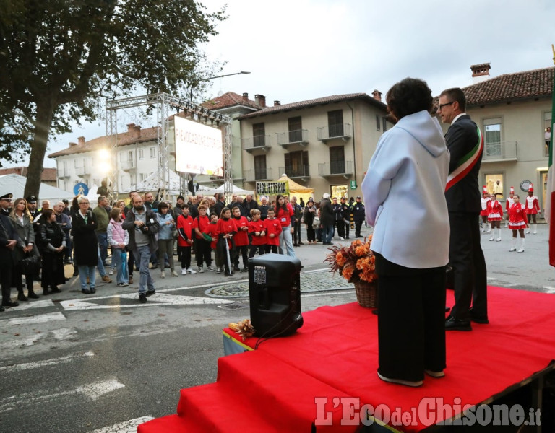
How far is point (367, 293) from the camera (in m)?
4.621
